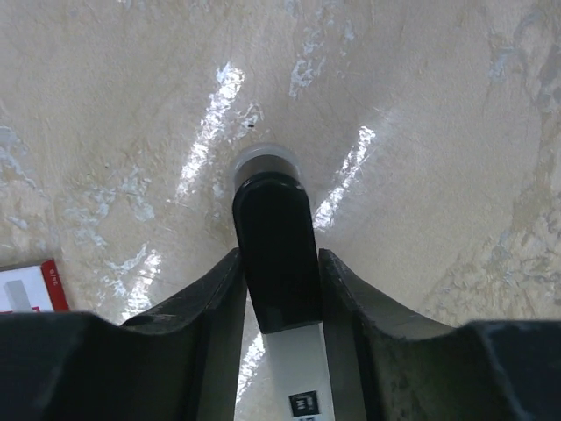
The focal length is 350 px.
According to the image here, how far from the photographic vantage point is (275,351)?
0.140 meters

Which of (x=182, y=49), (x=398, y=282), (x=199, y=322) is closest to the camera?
(x=199, y=322)

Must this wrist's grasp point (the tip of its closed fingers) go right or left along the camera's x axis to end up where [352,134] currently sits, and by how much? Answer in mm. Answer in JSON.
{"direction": "right", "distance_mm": 35}

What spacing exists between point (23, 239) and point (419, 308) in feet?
0.702

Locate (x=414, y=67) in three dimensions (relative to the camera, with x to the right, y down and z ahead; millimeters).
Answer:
(64, -75, 172)

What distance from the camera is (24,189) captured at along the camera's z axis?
6.51 inches

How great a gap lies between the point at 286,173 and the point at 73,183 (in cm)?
11.4

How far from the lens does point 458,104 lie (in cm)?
17.8

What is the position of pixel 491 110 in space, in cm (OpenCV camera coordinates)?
(10.7, -5.6, 18.0)

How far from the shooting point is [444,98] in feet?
0.578

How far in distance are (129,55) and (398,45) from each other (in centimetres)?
12.9

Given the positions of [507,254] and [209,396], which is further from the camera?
[507,254]

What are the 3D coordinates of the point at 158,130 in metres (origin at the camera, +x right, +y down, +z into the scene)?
(-0.062, -0.041, 0.166)

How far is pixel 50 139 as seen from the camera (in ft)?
0.532

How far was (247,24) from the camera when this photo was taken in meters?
0.161

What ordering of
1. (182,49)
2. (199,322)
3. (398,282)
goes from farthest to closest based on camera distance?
1. (398,282)
2. (182,49)
3. (199,322)

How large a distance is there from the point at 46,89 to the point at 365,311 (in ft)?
0.562

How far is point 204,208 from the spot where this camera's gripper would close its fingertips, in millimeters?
53

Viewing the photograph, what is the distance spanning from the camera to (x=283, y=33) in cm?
16.3

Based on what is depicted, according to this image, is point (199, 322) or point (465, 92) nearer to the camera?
point (199, 322)

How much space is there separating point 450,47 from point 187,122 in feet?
0.448

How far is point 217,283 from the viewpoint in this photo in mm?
102

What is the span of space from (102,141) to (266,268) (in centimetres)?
10.5

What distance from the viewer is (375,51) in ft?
0.553

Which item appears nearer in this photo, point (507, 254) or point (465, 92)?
point (465, 92)

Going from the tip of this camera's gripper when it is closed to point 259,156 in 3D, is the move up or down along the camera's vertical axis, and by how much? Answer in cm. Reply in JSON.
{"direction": "up", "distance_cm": 4.5}

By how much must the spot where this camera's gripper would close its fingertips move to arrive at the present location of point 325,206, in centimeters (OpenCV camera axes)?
(2.1, -2.3, 3.2)
